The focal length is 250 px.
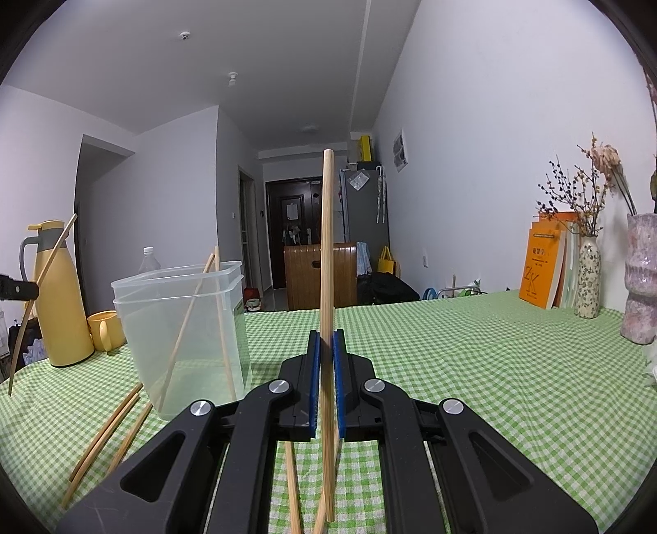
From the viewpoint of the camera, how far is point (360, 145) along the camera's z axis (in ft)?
10.561

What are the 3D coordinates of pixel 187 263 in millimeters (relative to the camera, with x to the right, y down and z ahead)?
(-1654, -105, 2692)

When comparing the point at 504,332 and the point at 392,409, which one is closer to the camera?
the point at 392,409

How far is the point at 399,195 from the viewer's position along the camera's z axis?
248.0 cm

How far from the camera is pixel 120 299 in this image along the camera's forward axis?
205 mm

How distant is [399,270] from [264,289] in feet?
8.700

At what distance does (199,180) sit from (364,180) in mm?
2037

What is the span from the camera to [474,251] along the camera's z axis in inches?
45.85

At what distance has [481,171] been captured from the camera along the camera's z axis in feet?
3.234

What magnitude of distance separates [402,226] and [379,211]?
65.5 centimetres

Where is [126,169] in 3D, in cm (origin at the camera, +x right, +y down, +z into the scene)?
(-284.6, -146.7, 252.7)

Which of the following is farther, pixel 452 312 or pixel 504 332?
pixel 452 312

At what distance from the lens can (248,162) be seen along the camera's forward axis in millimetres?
3829

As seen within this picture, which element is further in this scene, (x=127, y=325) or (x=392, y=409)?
(x=127, y=325)

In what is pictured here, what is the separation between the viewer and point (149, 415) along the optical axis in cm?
23.3

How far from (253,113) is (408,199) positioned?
94.06 inches

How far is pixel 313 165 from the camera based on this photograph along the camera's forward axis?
4.691m
